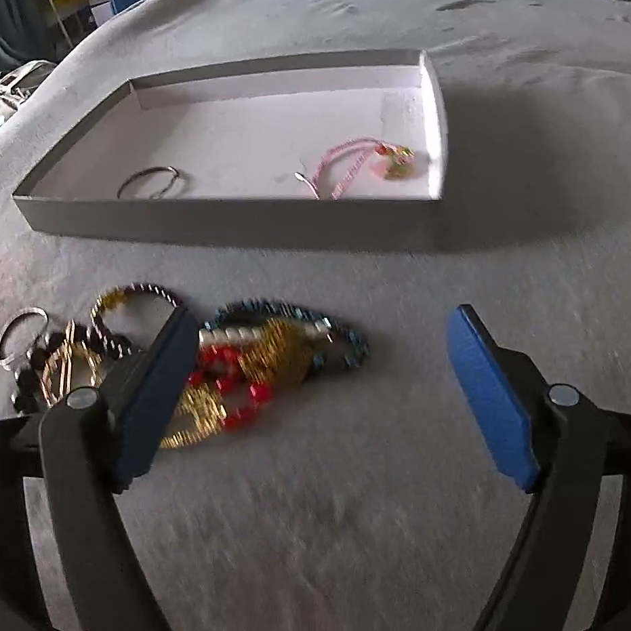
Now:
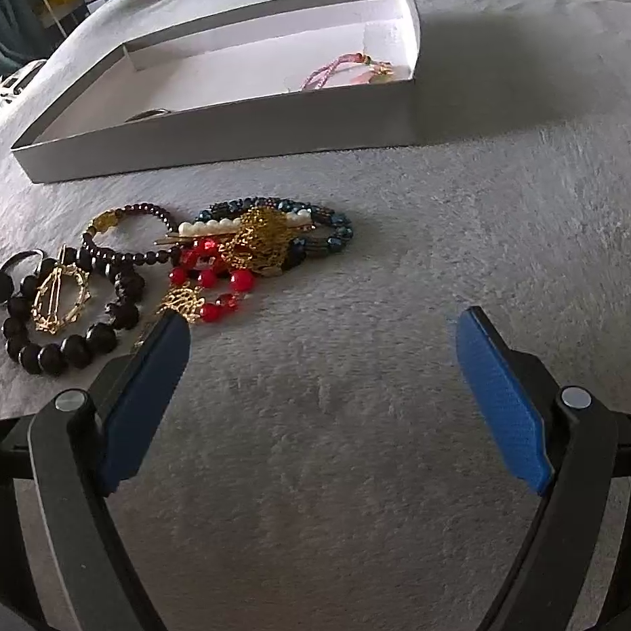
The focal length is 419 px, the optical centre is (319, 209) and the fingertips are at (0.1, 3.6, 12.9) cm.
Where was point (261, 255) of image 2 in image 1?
[281, 371]
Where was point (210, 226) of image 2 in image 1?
[230, 337]
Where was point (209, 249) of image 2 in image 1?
[228, 357]
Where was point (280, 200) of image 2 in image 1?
[298, 307]
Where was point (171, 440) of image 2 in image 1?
[197, 538]
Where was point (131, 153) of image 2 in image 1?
[139, 225]
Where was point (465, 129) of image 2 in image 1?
[481, 238]
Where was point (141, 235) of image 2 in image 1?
[153, 319]
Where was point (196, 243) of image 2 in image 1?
[215, 351]
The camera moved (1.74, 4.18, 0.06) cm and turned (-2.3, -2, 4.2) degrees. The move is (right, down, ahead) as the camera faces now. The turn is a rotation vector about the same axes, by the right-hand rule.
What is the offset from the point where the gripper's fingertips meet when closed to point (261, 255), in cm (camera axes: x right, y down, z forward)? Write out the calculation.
In image 1: (281, 371)
Lens distortion: too large to triangulate
Depth by eye ~ 16.1 cm
Right of the camera = (x - centre x) * depth / focal length = (261 - 319) * 16.1 / 419 = -2.2 cm
Down from the camera = (y - centre y) * depth / focal length = (255 - 209) * 16.1 / 419 = 1.8 cm
From the fingertips = (right, down, depth) - fingertips = (-2.2, 1.8, 16.1) - (0.1, 3.6, 12.9) = (-2.3, -1.8, 3.2) cm
Between the fingers? no
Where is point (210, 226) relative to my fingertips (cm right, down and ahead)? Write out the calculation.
In image 1: (230, 337)
Lens distortion: small
Without the rotation = (230, 337) rotated by (2.3, 2, -4.2) degrees = (255, 324)
Parallax in y = 324 - 226 = 98 px
Pixels from centre = 324 - 209 = 115 px
Depth = (focal length * move down - pixels from centre * move ahead) / parallax = (419 * 4.18 - 115 * 0.06) / 98 = (1751.42 - 6.9) / 98 = 1744.52 / 98 = 17.8 cm
Right of the camera = (x - centre x) * depth / focal length = (210 - 319) * 17.8 / 419 = -4.6 cm
Down from the camera = (y - centre y) * depth / focal length = (226 - 209) * 17.8 / 419 = 0.7 cm
From the fingertips = (right, down, depth) - fingertips = (-4.6, 0.7, 17.8) - (0.1, 3.6, 12.9) = (-4.7, -2.9, 4.9) cm
Between the fingers? no
